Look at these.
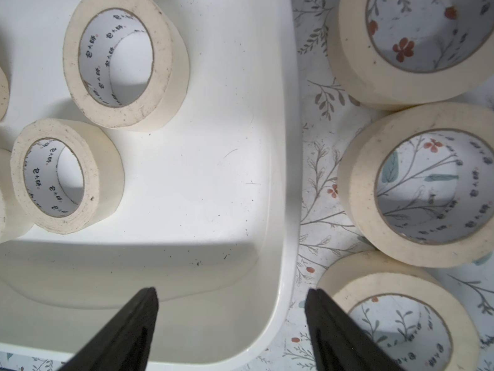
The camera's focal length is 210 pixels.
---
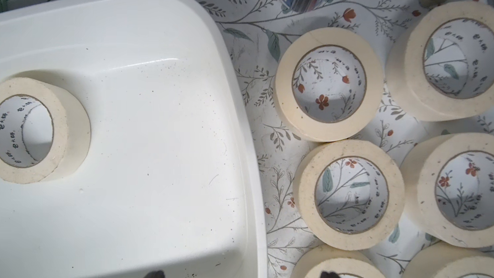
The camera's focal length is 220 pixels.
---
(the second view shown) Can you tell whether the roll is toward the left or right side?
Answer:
right
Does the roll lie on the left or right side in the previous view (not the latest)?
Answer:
left
